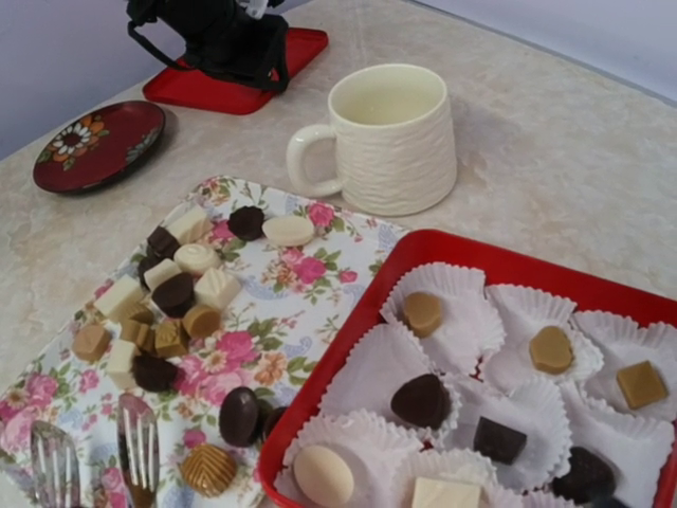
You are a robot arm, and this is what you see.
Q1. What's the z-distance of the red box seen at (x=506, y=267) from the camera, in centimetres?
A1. 31.8 centimetres

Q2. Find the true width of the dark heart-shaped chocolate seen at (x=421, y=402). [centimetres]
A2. 2.9 centimetres

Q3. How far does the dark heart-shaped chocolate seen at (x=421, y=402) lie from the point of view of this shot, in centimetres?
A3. 28.8 centimetres

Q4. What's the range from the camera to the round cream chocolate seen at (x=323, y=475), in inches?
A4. 10.9 inches

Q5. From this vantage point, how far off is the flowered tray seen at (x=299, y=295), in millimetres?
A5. 383 millimetres

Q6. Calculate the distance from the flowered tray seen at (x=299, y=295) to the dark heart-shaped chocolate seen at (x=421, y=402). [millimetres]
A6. 130 millimetres

